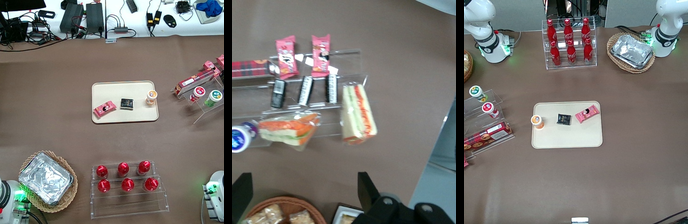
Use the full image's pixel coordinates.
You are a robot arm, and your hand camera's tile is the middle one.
### In the eye-in-hand camera, how far vertically is the sandwich at <358, 114> from the gripper's approach line? Round it.
2 cm up

### Find the left/right offset of the sandwich at <358, 114> relative to the tips of the gripper.
(a) 9 cm to the right (b) 9 cm to the left
a

### What distance separates the sandwich at <358, 114> from the camera?
(a) 80 cm (b) 166 cm (c) 39 cm
c

